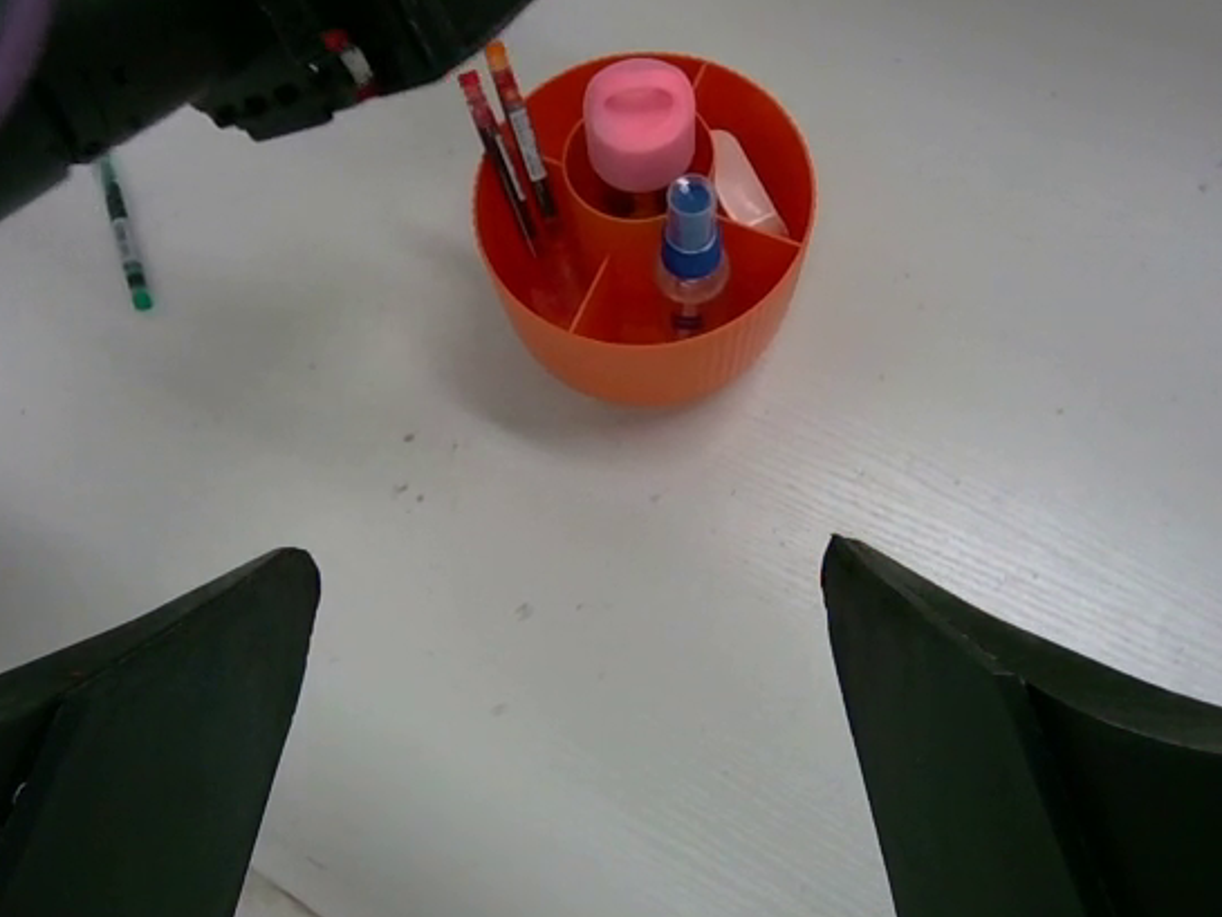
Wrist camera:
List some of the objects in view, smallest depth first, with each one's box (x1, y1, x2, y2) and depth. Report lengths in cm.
pink cap bottle: [583, 58, 695, 195], 32.1 cm
clear blue bottle: [657, 175, 729, 339], 32.9 cm
orange plastic container: [475, 54, 816, 406], 36.9 cm
white plastic object: [711, 130, 789, 238], 40.9 cm

